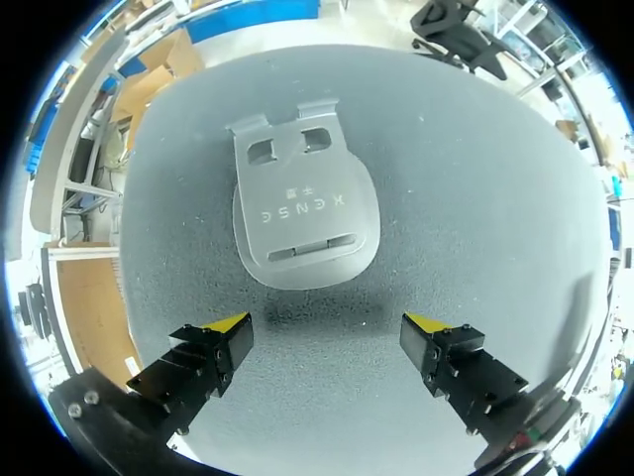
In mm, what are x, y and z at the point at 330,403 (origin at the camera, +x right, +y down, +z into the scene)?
(3, 114, 120)

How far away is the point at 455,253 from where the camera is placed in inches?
4.86

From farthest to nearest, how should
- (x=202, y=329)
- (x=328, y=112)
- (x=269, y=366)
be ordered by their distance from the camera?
(x=269, y=366) > (x=328, y=112) > (x=202, y=329)

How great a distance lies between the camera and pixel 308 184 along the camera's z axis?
0.325 ft

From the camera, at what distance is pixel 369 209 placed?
119 millimetres

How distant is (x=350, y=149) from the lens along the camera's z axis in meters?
0.121

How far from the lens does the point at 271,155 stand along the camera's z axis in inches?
4.03

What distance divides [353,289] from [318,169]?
70 mm

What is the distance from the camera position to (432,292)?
123mm

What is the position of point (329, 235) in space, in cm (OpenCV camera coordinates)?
(0.1, -0.5, 9.9)

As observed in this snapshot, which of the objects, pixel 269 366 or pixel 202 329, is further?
pixel 269 366

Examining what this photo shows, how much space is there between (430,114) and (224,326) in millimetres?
194

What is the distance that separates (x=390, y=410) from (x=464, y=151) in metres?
0.211

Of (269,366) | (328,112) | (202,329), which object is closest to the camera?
(202,329)

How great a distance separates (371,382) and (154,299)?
17.2 centimetres

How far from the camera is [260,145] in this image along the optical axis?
10.0 cm

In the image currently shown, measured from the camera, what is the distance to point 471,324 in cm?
12.4

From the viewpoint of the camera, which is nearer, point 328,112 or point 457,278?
point 328,112

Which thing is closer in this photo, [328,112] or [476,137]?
[328,112]

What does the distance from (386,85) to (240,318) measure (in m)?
0.189

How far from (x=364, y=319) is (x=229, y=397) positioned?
12.2 cm

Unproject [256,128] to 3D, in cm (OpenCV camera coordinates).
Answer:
(-3.8, -6.3, 9.5)

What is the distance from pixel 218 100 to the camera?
0.118m
